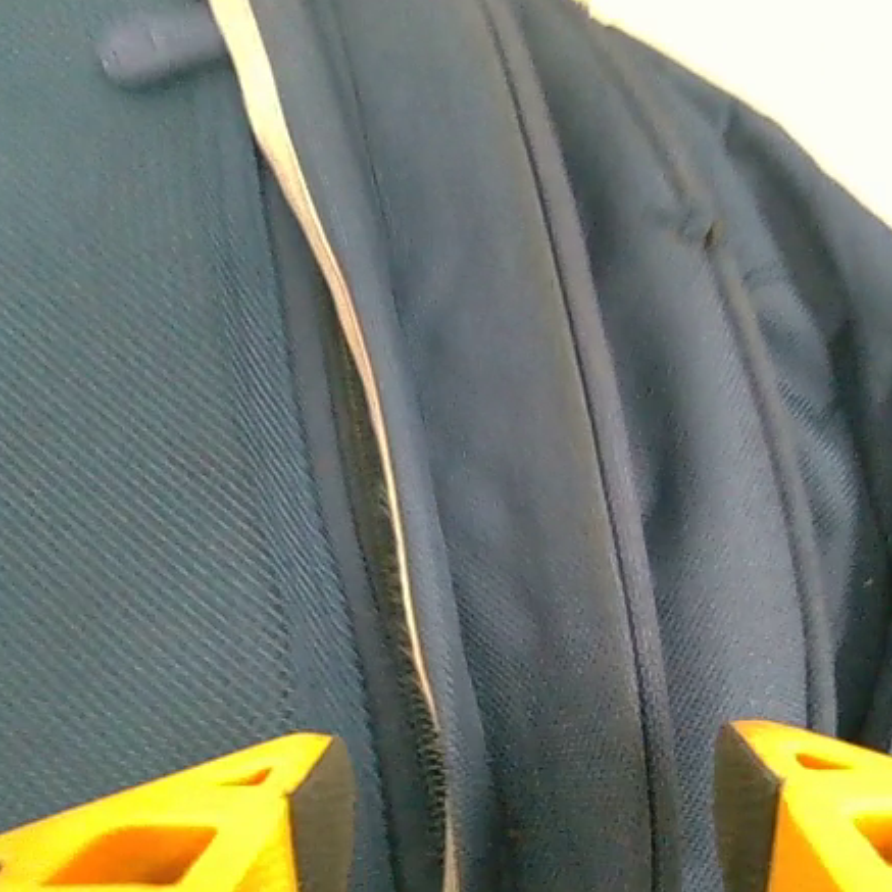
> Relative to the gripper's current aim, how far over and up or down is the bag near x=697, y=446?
Move 30 mm to the right and 15 mm up.
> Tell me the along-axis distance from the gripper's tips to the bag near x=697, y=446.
58 mm.
